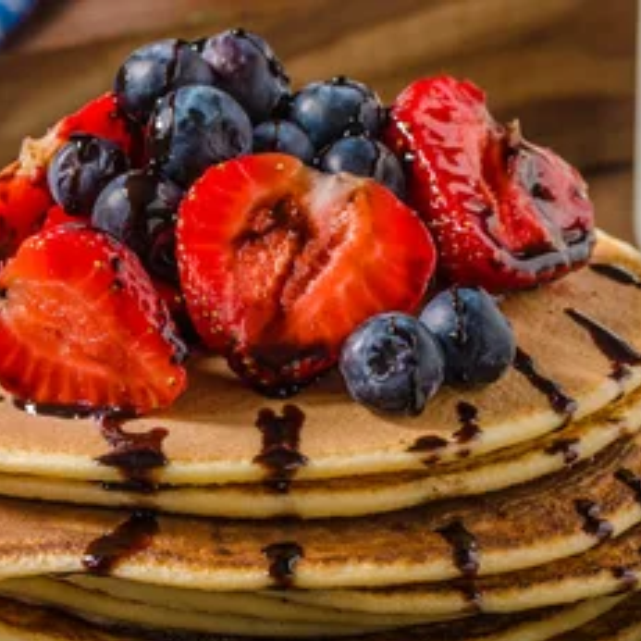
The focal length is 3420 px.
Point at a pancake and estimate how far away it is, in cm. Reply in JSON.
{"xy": [226, 412], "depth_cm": 45.7}
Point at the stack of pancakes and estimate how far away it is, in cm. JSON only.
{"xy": [287, 511], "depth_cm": 45.0}
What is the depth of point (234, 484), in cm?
45.1
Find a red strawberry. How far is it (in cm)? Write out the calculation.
Location: (292, 265)
Edges: (181, 278), (431, 248)
Size in pixels = √((431 - 181)² + (278 - 248)²) = 252 px
Real size ≈ 3.3 cm
Depth = focal length · real size / size in pixels = 3420 · 3.3 / 252 = 44.8 cm
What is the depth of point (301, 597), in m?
0.452
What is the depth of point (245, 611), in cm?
45.5
